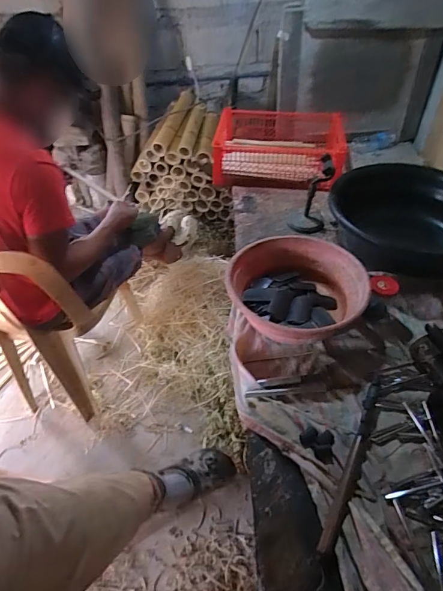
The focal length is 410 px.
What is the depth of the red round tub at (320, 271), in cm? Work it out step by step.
Edge pixels: (226, 290), (370, 290)
Real size across the line of sight ≈ 33.5 cm
Apparent size = 370 - 226 = 144 px
Distance from the camera = focal length × real size / apparent size = 410 × 33.5 / 144 = 95.4 cm
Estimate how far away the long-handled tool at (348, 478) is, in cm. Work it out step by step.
Edge pixels: (379, 383), (324, 556)
Real size across the line of sight ≈ 32.3 cm
Apparent size = √((379 - 324)² + (556 - 383)²) = 182 px
Distance from the camera = focal length × real size / apparent size = 410 × 32.3 / 182 = 72.8 cm
